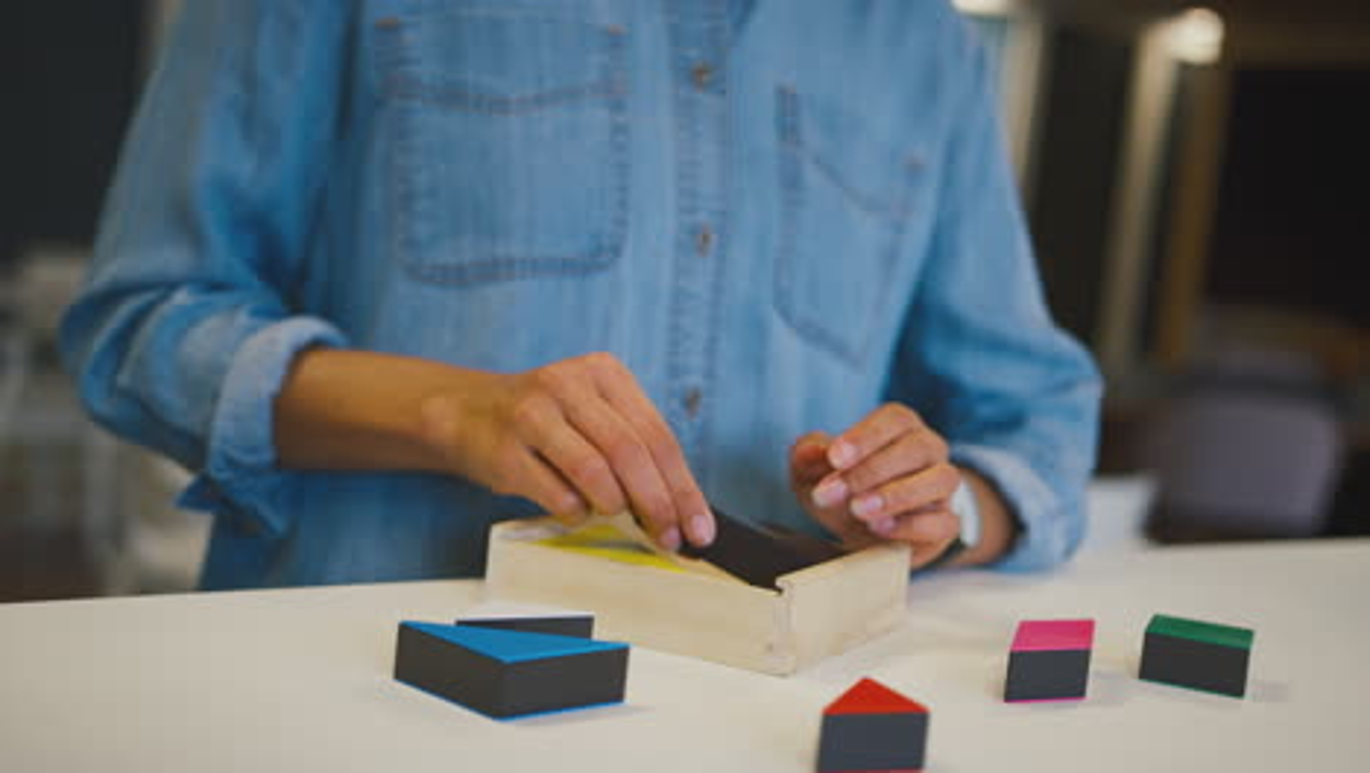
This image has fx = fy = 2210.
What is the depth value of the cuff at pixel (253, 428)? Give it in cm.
111.7
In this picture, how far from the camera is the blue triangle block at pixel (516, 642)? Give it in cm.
86.5
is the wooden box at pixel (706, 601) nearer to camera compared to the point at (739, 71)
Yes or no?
Yes.
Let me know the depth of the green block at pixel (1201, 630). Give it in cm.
98.5
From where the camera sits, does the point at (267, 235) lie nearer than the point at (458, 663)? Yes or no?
No.
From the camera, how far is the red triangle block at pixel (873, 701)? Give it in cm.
82.5
